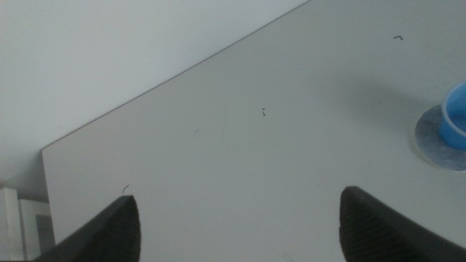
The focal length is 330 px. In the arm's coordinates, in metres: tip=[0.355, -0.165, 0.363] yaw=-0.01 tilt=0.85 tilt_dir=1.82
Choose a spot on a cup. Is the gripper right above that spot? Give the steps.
Cup: at (453, 105)
Where the gripper would land: (319, 258)
Offset right in the image: about 0.181 m
Offset up in the image: about 0.156 m
Image right, in the arm's axes = (cos(yaw), sin(yaw)) = (cos(-0.01), sin(-0.01)) = (1.000, -0.010)
Image up, in the arm's axes = (-sin(yaw), cos(yaw)) = (0.010, 1.000)
Move = offset right * image right + offset up * image up = 0.181 * (1.000, -0.010) + 0.156 * (0.010, 1.000) = (0.183, 0.154) m
Target = tip + move = (0.355, -0.165) + (0.183, 0.154) = (0.538, -0.011) m
Distance to move = sqrt(0.183^2 + 0.154^2) = 0.239 m
Lined up (within 0.02 m)? 0.239 >= 0.02, so no
